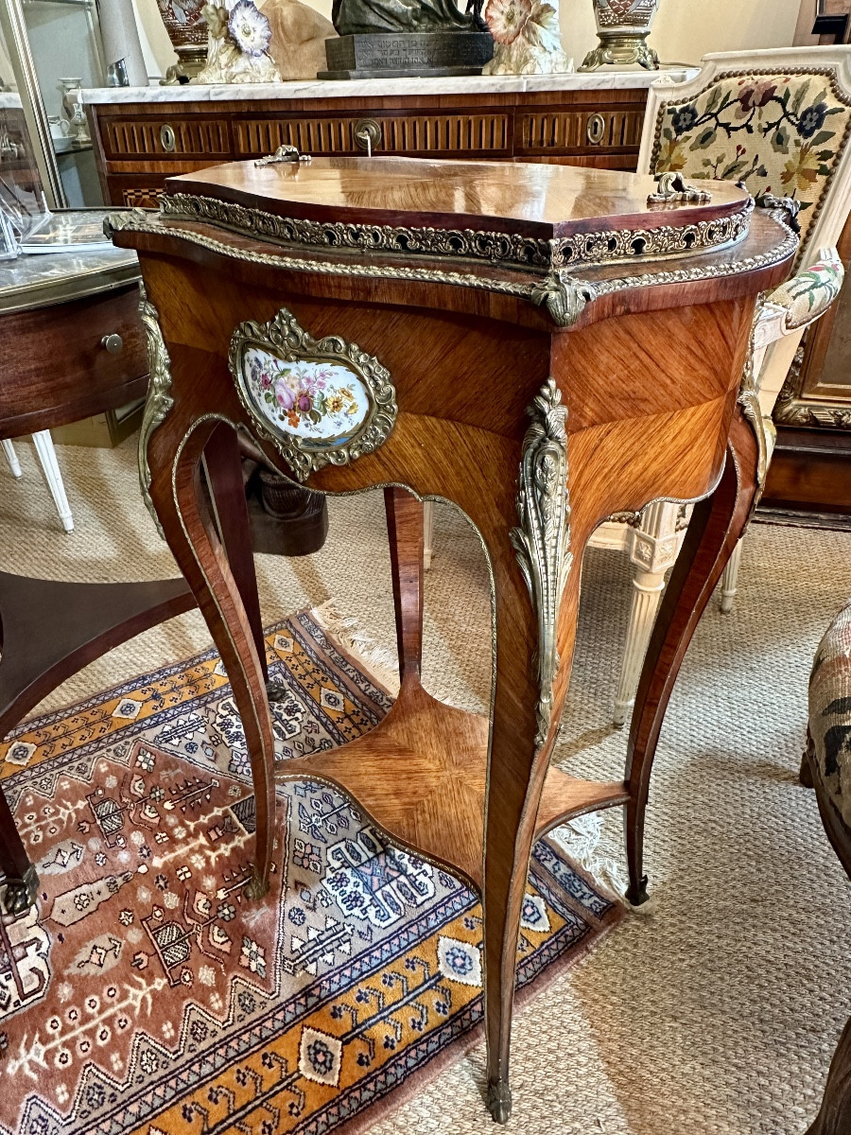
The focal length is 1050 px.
[request] Before I go further, how long is the marble top of commode at (393, 89) (cm)? A rough figure will do.
[reply] 102 cm
[request] What would you say the width of the carved acanthus mount at (545, 534) is (cm)? A rough figure will do.
[reply] 4 cm
[request] Do you think the hinged lid or the carved acanthus mount at (545, 534) is bigger in real life?
[reply] the hinged lid
[request] What's the camera depth reading for the hinged lid (cm)? A rough figure will do.
[reply] 79 cm
[request] Give me the range from the camera to the marble top of commode at (393, 89). Answer in cm. A rough figure will do.
[reply] 174 cm
